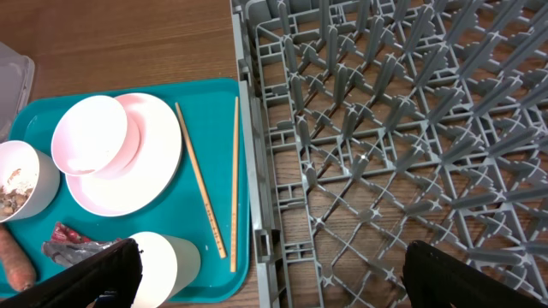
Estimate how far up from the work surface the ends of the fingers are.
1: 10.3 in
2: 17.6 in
1
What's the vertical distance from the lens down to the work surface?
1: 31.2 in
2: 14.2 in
2
